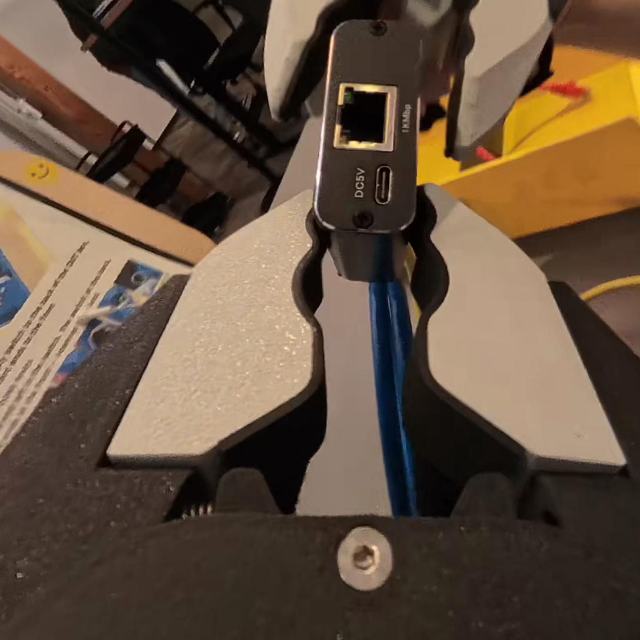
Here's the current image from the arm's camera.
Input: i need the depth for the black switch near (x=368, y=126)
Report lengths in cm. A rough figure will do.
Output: About 10 cm.
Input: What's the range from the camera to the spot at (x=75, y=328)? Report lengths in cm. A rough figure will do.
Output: Maybe 41 cm.
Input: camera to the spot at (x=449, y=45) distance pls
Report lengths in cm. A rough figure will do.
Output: Roughly 17 cm.
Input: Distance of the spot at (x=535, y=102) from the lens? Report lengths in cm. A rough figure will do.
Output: Depth: 46 cm.
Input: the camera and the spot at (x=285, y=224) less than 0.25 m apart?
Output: Yes
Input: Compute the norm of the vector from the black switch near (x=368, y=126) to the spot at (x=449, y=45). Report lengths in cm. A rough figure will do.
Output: About 11 cm.
